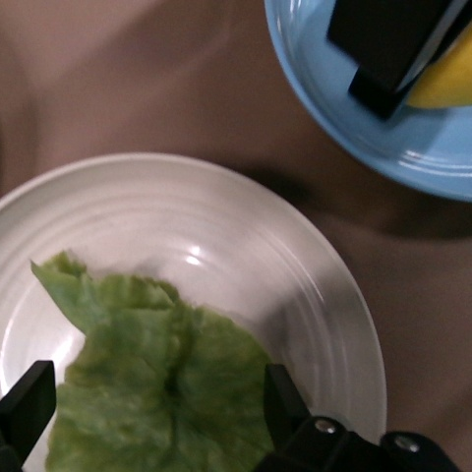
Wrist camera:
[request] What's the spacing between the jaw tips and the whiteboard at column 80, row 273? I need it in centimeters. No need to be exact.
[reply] not visible
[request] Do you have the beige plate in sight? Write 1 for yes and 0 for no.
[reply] 1
